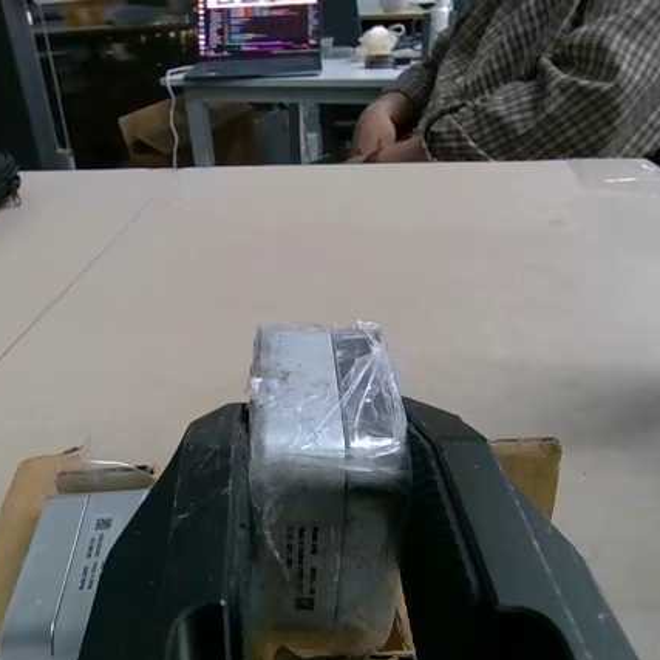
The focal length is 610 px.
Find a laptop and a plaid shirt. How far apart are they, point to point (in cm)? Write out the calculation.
Laptop: pixel (246, 37), depth: about 137.9 cm
Plaid shirt: pixel (532, 78), depth: about 70.5 cm
Offset across the image: about 55.2 cm
Depth offset = 137.9 - 70.5 = 67.4 cm
Distance = sqrt(offset across the image^2 + depth offset^2) = sqrt(55.2^2 + 67.4^2) = 87.1 cm
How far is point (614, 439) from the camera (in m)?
0.20
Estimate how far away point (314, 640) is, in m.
0.10
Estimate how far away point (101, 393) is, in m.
0.25
